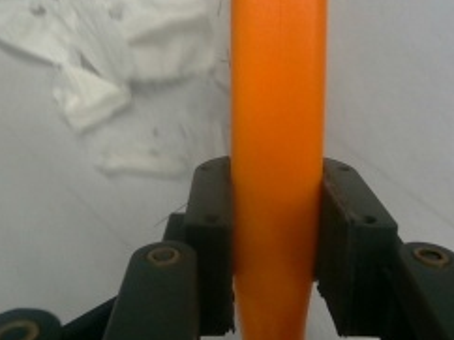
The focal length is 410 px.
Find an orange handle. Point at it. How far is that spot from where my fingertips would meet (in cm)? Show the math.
Where the fingertips would meet: pixel (267, 192), depth ≈ 11.2 cm
Orange handle: pixel (276, 132), depth ≈ 8.9 cm
Forward = object depth - fingertip depth = 8.9 - 11.2 = -2.3 cm
Right of the fingertips ≈ 0.0 cm
Down from the fingertips ≈ -1.4 cm
Total distance = √(forward² + right² + down²) = √((-2.3)² + 0.0² + (-1.4)²) = 2.7 cm
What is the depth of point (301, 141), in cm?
9.0
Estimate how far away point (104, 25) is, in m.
0.198
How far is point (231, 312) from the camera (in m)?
0.080
